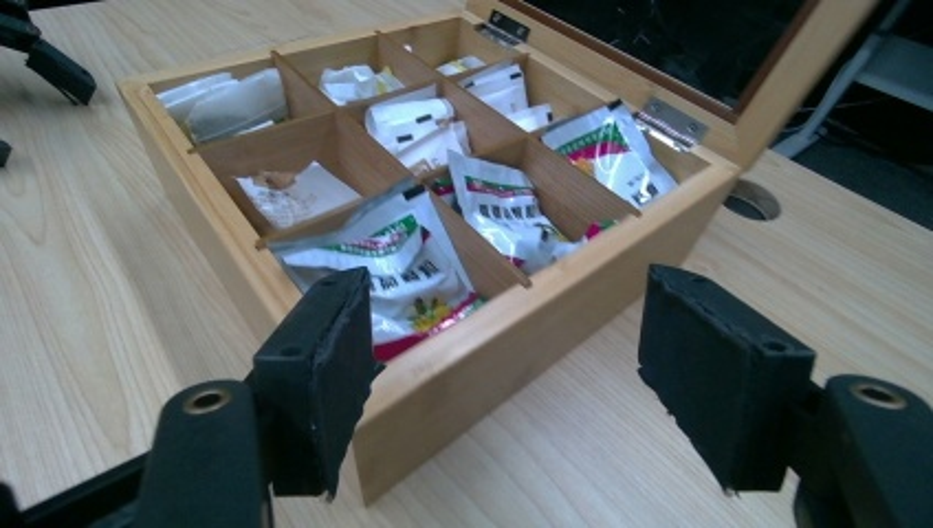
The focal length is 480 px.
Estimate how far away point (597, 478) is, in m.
0.205
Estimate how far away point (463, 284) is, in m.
0.197
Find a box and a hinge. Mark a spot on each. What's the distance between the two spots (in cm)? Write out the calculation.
Box: pixel (454, 377), depth ~ 16.0 cm
Hinge: pixel (663, 122), depth ~ 26.8 cm
Gap in the image plane ~ 16.4 cm
Depth gap = 26.8 - 16.0 = 10.8 cm
Distance = sqrt(gap in the image plane**2 + depth gap**2) = sqrt(16.4**2 + 10.8**2) = 19.6 cm
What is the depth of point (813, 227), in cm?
33.8
